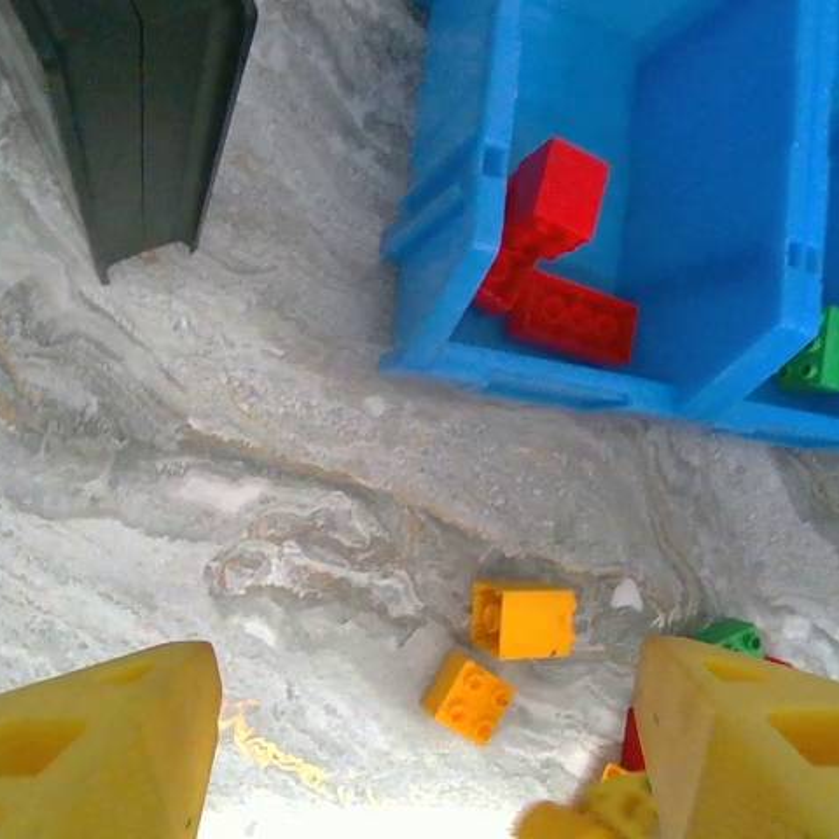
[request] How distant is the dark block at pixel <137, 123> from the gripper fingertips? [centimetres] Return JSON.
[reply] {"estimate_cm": 15}
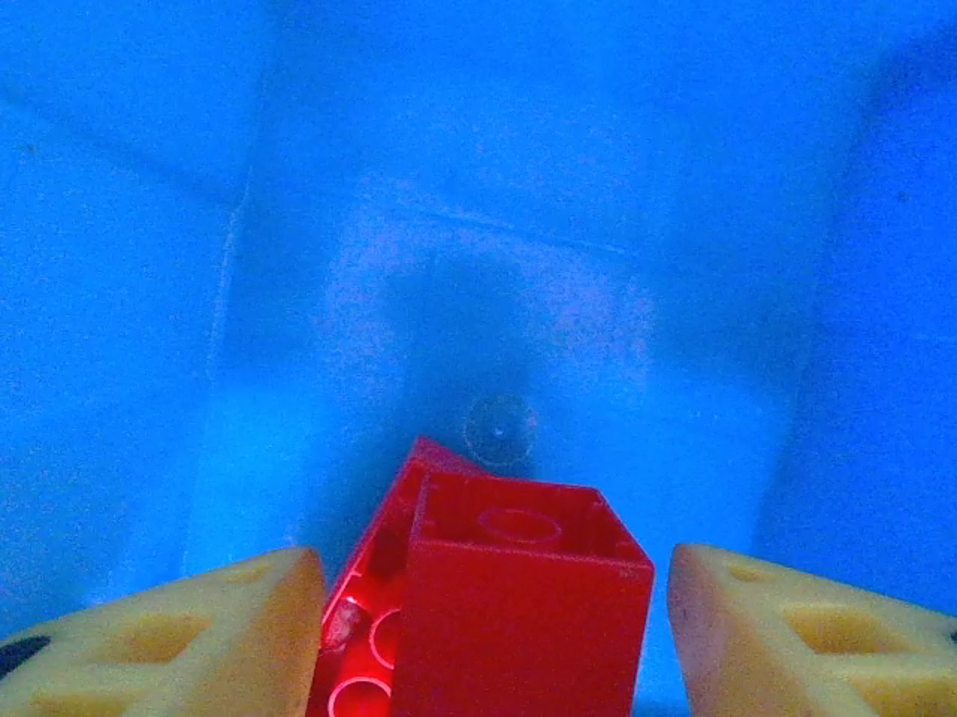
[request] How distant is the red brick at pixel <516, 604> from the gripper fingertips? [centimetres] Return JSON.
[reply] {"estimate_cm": 2}
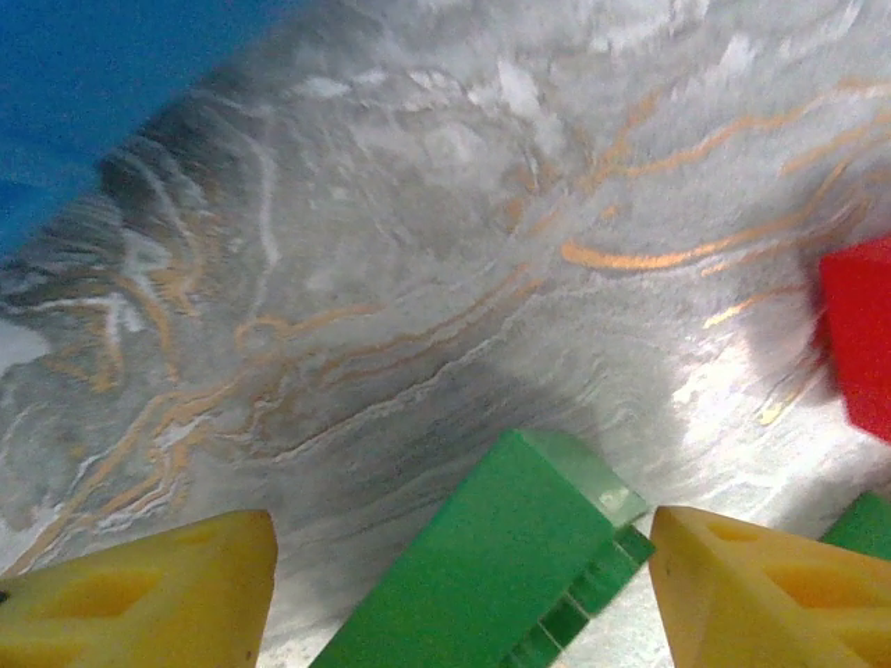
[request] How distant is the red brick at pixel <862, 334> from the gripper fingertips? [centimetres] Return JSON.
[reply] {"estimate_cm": 7}
